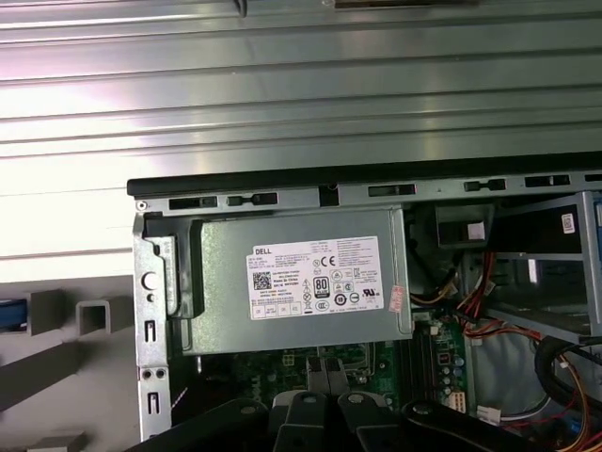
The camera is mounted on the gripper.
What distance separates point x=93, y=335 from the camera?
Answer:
0.36 meters
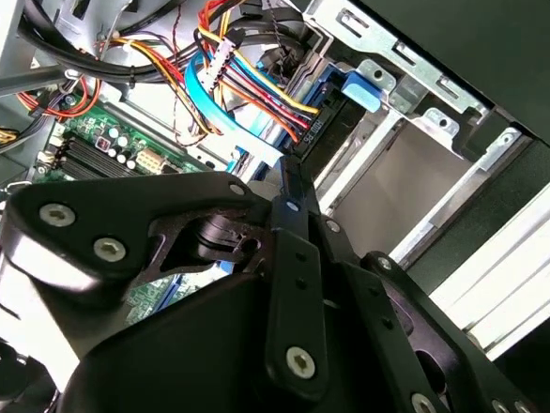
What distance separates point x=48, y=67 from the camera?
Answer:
0.25 meters
